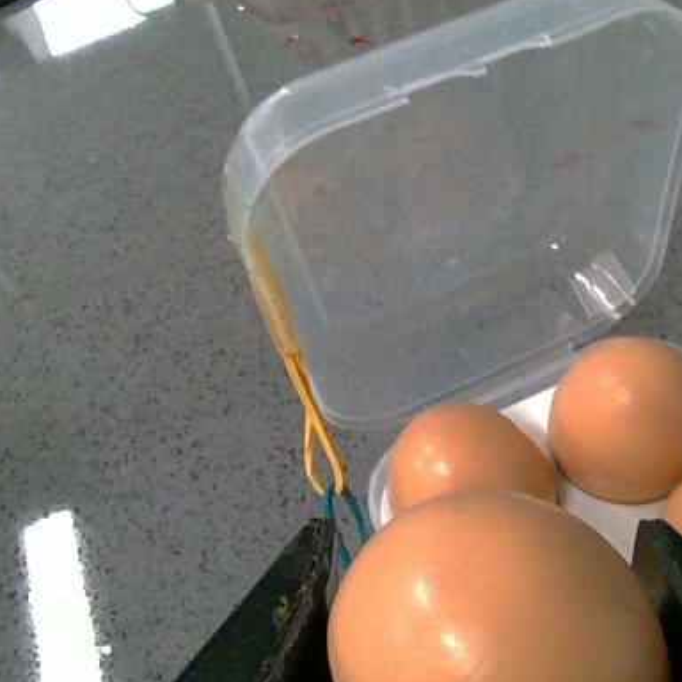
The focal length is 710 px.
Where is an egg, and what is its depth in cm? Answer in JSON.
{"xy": [501, 665], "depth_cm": 7.0}
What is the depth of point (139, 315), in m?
0.32
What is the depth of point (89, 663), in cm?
21.4
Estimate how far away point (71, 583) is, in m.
0.23
